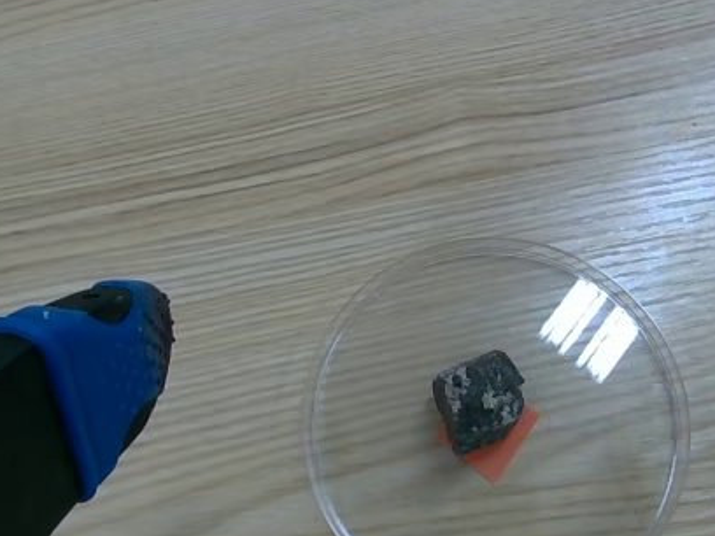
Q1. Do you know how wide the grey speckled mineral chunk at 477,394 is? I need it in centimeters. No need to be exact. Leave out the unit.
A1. 2

